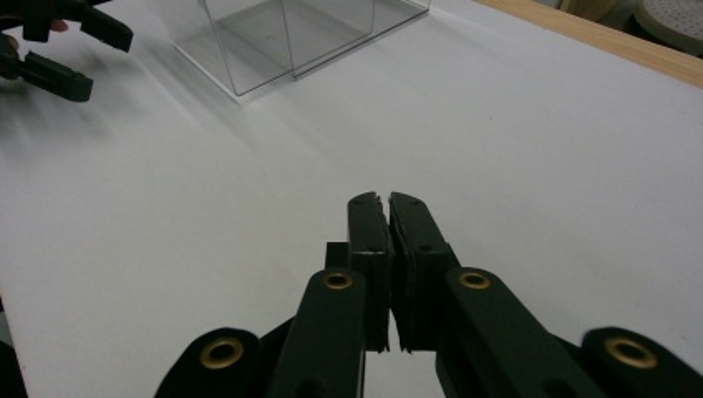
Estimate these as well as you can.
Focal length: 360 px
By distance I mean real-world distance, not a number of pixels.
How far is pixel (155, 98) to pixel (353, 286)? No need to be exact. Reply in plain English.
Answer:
The vector from pixel (155, 98) to pixel (353, 286) has a length of 333 mm.
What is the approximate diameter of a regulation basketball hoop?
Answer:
About 46 centimetres (18 inches)
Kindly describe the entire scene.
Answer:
A black gripper with brass-coloured rings at its joints extends over a white work surface. Clear panels that look like a transparent container stand near the top, and another black gripper-like device is partly visible at the upper left. A light wooden edge and a round, pale, perforated object appear at the upper right.
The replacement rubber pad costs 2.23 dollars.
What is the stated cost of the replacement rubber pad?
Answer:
2.23 dollars
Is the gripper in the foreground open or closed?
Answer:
The gripper is closed, or very nearly so.
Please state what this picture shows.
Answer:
The picture shows a black robotic gripper above a white surface, with a clear transparent object and part of another black gripper in the background.
